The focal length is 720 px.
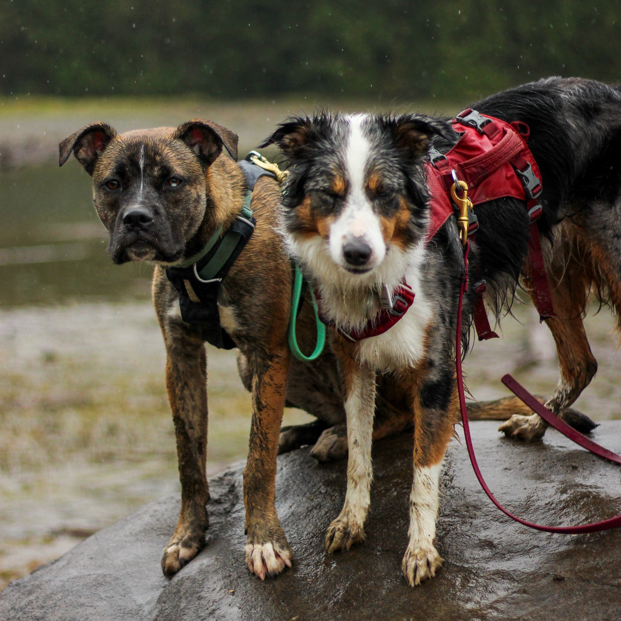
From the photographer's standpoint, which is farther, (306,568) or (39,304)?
(39,304)

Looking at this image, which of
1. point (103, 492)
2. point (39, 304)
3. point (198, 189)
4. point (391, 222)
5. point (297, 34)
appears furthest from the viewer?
point (297, 34)

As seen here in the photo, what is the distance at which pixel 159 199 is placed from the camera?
3389 mm

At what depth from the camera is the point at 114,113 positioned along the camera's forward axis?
31.3 metres

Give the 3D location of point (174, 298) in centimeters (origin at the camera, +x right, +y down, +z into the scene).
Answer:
(-71, -6, 376)

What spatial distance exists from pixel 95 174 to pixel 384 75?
136 feet

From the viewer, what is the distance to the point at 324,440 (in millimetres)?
4336

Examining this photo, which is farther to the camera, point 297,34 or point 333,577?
point 297,34

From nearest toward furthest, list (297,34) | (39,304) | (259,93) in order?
(39,304), (259,93), (297,34)

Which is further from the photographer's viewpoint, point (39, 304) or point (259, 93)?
point (259, 93)

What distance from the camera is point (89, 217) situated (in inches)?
840

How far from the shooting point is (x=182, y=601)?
343 centimetres

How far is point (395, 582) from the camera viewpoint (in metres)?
3.09

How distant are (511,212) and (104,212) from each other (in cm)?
200

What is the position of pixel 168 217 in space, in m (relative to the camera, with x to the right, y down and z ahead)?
(-0.67, -0.44, 3.37)

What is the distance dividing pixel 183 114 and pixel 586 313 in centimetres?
2883

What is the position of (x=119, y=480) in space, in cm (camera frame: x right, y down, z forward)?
(-176, 157, 664)

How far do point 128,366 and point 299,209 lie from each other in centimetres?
696

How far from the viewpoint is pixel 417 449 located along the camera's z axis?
10.5ft

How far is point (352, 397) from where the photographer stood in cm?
352

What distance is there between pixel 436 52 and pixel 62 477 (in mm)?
39761

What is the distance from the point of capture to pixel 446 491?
12.0 feet

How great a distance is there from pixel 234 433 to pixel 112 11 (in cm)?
4803
